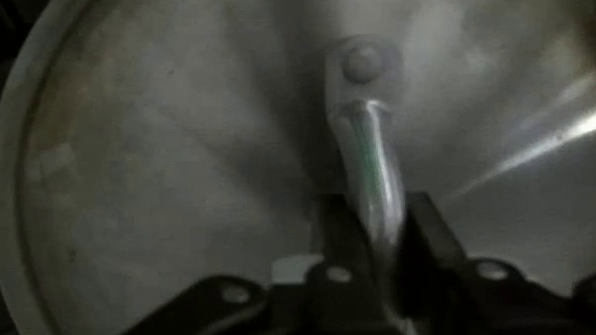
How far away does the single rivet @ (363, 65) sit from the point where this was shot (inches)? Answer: 6.8 in
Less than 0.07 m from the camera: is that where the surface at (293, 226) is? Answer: nope
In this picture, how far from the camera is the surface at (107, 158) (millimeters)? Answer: 184 mm
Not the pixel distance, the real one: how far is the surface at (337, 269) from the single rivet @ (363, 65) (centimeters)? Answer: 6.1 cm
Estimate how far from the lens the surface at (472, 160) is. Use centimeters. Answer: 18.2 cm
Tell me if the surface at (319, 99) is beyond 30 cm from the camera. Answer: nope
